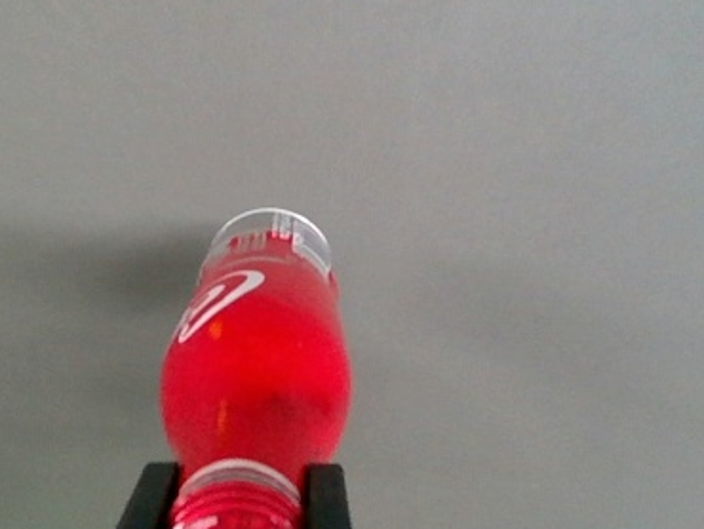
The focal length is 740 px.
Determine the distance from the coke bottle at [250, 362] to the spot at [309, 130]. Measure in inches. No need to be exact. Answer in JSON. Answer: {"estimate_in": 11}
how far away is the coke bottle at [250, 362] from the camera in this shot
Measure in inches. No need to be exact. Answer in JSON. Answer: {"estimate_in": 6}
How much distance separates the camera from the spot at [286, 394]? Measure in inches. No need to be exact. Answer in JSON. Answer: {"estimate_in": 6}
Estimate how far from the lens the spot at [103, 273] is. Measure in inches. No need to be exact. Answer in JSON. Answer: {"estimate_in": 17}
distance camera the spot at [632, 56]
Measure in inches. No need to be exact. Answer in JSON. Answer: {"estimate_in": 17}
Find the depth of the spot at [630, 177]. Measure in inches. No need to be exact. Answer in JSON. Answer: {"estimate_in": 17}
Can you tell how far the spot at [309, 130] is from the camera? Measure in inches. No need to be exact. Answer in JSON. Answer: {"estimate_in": 16}
